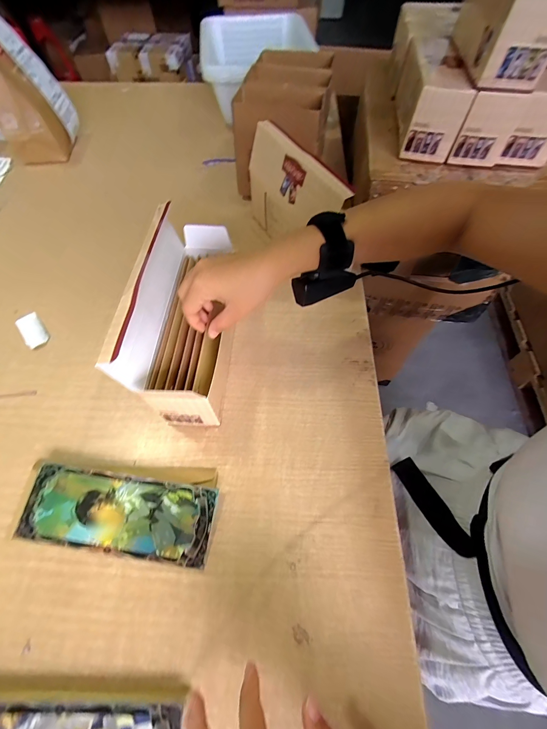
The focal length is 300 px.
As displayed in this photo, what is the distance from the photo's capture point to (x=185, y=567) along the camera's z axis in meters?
0.312

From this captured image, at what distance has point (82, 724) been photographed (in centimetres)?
24.9

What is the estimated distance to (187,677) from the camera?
0.271 metres

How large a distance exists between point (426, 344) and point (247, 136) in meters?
1.100

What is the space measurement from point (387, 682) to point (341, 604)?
0.066m

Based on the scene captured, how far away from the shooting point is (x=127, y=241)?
55.3 centimetres

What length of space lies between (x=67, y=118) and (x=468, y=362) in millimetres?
1521

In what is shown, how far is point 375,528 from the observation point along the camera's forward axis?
0.331 meters

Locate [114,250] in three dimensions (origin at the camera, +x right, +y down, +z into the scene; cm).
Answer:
(-28.8, -20.6, 54.6)

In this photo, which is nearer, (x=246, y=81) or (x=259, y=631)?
(x=259, y=631)

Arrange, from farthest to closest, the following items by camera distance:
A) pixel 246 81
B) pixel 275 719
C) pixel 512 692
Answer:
pixel 246 81 > pixel 512 692 > pixel 275 719

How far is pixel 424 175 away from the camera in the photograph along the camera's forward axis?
46.1 centimetres

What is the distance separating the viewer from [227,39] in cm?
79.2

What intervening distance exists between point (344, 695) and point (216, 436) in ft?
0.881

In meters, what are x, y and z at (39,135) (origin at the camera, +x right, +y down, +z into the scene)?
(-0.496, -0.484, 0.638)

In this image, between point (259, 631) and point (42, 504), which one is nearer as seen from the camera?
point (259, 631)

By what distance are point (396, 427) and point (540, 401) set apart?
3.216 feet

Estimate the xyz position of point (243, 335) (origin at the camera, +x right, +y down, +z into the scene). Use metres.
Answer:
(-0.045, -0.044, 0.457)

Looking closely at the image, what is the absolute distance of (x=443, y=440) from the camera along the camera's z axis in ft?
1.536

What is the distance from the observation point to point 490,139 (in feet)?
1.467

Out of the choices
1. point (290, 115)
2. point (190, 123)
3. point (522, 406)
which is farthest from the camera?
point (522, 406)

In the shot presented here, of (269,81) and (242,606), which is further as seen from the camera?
(269,81)

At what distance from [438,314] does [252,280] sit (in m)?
0.540
